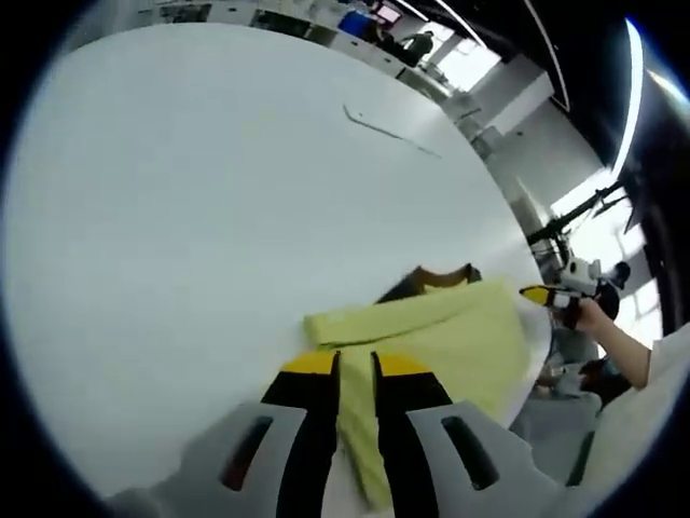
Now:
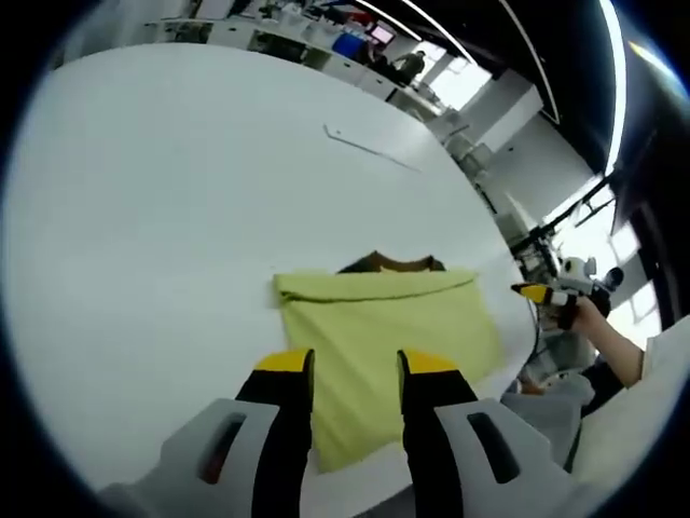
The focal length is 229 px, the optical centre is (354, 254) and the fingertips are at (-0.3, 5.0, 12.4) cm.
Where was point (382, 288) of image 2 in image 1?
[426, 311]
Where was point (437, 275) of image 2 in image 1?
[475, 288]
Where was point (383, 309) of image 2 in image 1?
[426, 334]
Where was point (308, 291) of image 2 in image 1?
[354, 334]
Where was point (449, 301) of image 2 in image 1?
[486, 316]
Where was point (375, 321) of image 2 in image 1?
[418, 349]
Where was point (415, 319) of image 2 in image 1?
[457, 343]
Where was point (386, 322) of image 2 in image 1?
[428, 350]
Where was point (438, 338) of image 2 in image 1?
[476, 361]
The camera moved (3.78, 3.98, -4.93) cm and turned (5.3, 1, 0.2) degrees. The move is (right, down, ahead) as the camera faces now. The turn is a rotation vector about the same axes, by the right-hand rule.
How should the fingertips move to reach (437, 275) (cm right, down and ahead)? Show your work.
Match in image 1: (475, 288)
Lens distortion: too large to triangulate
Depth by eye ~ 34.1 cm
Right of the camera ~ 13.0 cm
Down from the camera ~ 3.3 cm
Offset = (right, down, depth) - fingertips = (13.0, 3.3, 34.1) - (-0.3, 5.0, 12.4) = (13.3, -1.7, 21.7) cm
Would closing now pinch that exact spot? no
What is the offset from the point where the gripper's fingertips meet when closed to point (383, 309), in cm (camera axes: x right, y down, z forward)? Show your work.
Match in image 1: (426, 334)
Lens distortion: too large to triangulate
Depth by eye ~ 25.4 cm
Right of the camera = (x - centre x) * depth / focal length = (383 - 354) * 25.4 / 229 = 3.2 cm
Down from the camera = (y - centre y) * depth / focal length = (309 - 254) * 25.4 / 229 = 6.1 cm
Offset = (right, down, depth) - fingertips = (3.2, 6.1, 25.4) - (-0.3, 5.0, 12.4) = (3.5, 1.1, 13.0) cm
Would closing now pinch that exact spot? no
